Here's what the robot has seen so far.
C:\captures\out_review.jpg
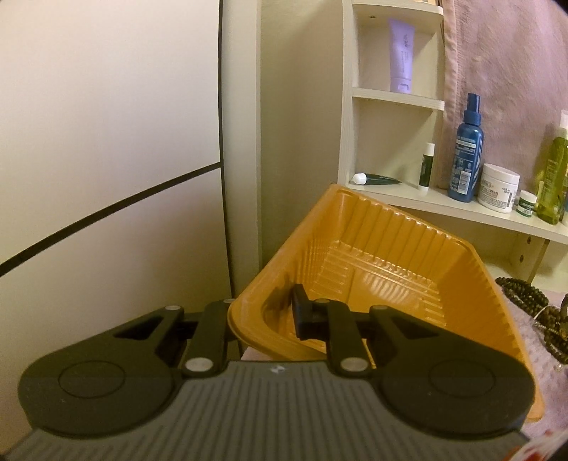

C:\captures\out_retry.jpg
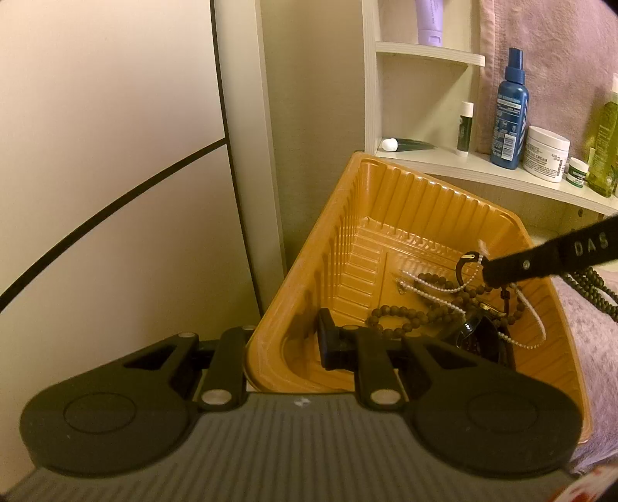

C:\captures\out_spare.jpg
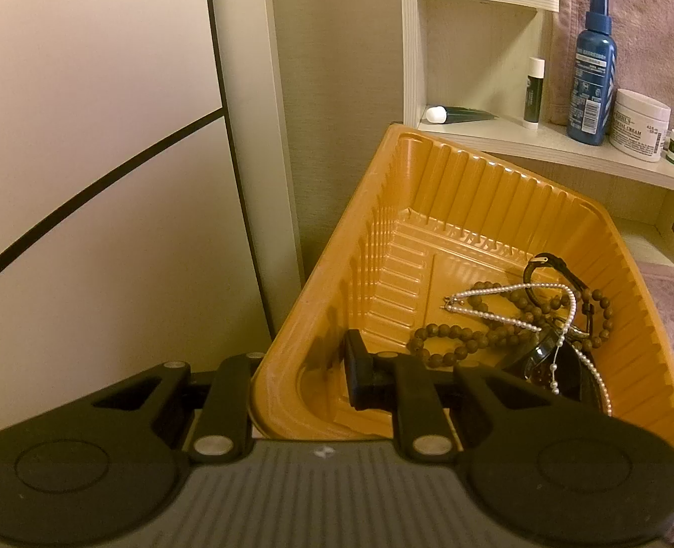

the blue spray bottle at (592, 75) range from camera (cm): 24.9
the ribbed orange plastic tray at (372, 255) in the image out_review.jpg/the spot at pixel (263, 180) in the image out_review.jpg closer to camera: ribbed orange plastic tray at (372, 255) in the image out_review.jpg
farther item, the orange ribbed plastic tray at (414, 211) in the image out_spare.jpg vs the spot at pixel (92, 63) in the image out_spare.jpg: orange ribbed plastic tray at (414, 211) in the image out_spare.jpg
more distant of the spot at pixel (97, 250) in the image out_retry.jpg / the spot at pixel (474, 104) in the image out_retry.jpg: spot at pixel (474, 104) in the image out_retry.jpg
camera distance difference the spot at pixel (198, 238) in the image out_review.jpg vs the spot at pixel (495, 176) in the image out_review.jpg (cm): 16.3
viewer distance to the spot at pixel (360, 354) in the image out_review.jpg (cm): 6.2
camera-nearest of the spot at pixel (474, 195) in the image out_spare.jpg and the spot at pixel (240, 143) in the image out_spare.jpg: spot at pixel (474, 195) in the image out_spare.jpg
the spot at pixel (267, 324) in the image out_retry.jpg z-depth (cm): 11.2
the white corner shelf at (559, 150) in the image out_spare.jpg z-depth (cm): 27.7
